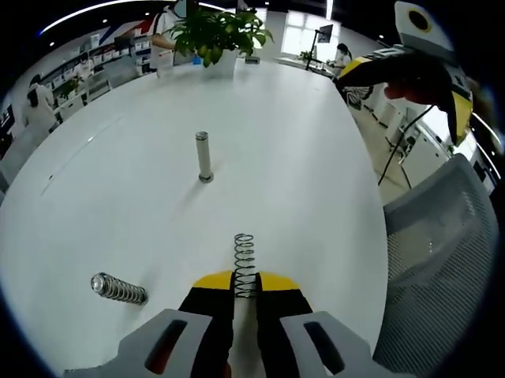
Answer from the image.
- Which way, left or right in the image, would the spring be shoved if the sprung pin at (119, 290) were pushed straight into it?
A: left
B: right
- B
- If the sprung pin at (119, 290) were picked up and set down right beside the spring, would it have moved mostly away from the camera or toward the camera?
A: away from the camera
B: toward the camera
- A
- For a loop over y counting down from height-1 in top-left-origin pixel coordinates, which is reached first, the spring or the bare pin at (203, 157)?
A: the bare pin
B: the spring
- B
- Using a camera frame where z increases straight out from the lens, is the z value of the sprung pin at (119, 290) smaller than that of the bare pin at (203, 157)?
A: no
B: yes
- B
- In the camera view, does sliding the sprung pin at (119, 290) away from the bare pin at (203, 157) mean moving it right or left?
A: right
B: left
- B
